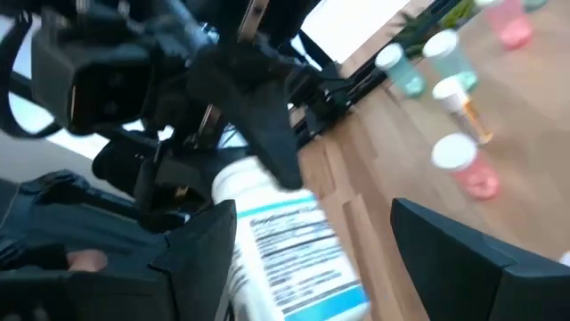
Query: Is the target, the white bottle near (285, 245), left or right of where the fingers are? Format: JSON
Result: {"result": "left"}
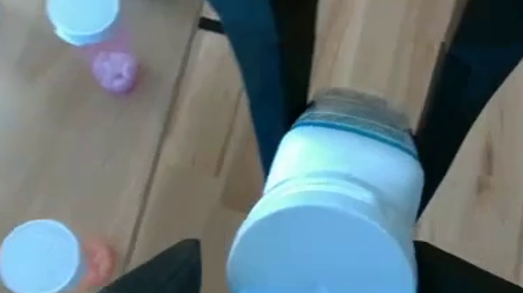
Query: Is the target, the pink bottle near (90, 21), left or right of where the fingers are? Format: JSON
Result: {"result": "left"}
